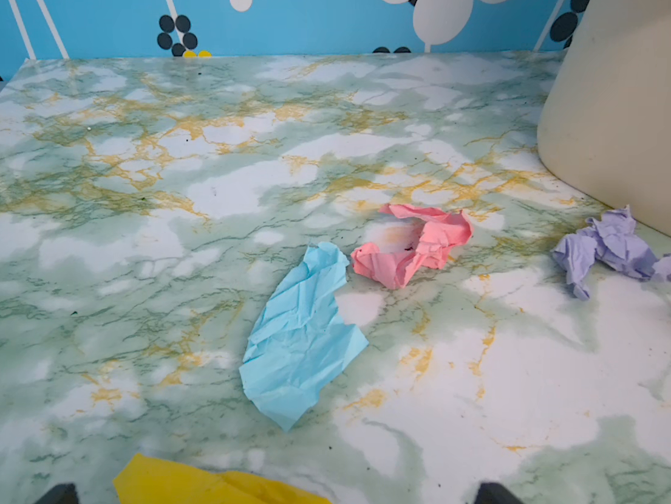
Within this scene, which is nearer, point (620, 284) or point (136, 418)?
point (136, 418)

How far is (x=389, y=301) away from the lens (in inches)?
8.92

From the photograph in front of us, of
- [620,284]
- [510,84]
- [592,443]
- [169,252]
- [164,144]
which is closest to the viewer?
[592,443]

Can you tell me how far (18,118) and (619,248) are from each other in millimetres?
429

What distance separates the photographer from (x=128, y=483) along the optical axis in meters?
0.139

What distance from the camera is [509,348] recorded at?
0.216 m

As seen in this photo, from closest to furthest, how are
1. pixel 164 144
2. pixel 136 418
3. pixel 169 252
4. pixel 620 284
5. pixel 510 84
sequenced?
pixel 136 418, pixel 169 252, pixel 620 284, pixel 164 144, pixel 510 84

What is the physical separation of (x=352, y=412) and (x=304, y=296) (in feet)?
0.185

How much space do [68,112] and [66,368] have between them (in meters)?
0.234

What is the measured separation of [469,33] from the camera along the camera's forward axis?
43.4 cm

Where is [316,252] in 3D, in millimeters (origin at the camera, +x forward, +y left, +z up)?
(227, 11, 0)

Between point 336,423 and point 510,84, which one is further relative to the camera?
point 510,84

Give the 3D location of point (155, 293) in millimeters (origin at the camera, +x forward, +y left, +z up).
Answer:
(211, 99, -21)

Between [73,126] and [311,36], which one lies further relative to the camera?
[311,36]

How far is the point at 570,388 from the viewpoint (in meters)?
0.205

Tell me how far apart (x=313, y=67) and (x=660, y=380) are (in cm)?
33.5

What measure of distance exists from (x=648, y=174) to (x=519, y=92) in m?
0.155

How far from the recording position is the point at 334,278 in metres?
0.205

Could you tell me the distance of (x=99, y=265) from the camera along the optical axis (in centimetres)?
21.8

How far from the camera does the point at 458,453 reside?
0.178m

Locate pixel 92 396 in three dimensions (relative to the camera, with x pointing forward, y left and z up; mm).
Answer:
(170, 111, -62)

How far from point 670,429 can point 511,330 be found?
6.9 centimetres

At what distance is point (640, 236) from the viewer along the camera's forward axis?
279 millimetres
